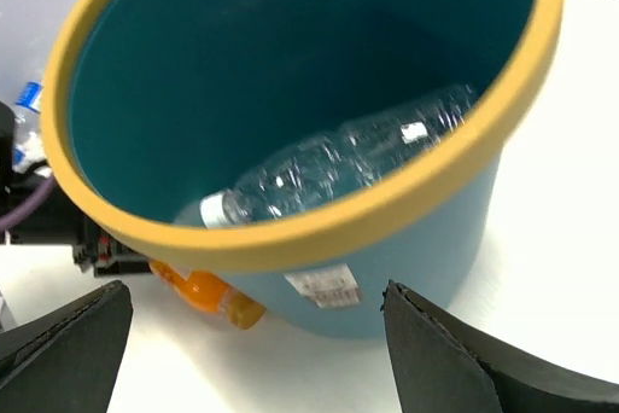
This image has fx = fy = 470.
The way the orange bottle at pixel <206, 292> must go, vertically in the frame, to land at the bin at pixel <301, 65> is up.
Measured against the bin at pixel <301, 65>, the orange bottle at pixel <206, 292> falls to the left in the image.
